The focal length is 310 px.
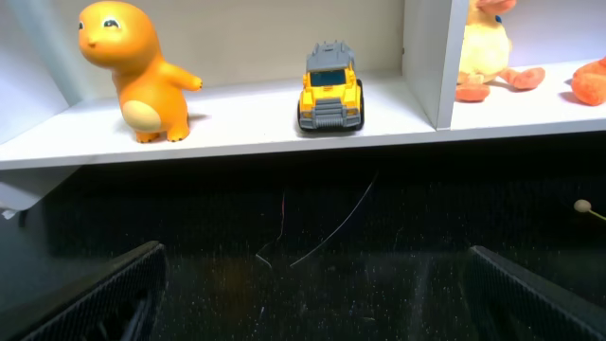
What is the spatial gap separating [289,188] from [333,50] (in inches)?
7.06

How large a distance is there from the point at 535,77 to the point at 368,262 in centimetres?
25.9

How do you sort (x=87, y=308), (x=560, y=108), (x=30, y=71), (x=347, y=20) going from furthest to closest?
(x=30, y=71), (x=347, y=20), (x=560, y=108), (x=87, y=308)

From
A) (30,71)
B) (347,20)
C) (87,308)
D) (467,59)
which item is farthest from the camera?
(30,71)

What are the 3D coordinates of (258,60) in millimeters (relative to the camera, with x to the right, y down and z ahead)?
(-56, -163, 449)

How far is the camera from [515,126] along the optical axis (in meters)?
0.273

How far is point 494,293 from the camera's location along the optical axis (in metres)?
0.081

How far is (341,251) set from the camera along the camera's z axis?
0.979 ft

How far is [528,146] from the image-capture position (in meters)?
0.398

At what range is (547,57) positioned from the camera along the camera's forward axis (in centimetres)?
38.6

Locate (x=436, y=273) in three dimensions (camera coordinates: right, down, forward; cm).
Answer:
(12.1, 8.8, 26.4)

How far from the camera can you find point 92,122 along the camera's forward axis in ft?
1.393

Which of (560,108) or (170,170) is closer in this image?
(560,108)

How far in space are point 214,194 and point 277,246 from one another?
137 millimetres

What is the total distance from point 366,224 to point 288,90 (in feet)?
0.685

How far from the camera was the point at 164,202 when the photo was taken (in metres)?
0.409

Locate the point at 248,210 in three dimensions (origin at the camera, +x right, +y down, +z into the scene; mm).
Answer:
(-58, 47, 370)

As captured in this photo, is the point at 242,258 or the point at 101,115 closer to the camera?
the point at 242,258

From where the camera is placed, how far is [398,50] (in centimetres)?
41.9

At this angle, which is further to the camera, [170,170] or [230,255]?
[170,170]

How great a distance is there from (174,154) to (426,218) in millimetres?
272

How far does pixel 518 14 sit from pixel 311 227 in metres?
0.358

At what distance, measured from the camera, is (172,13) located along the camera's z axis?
42.5 cm
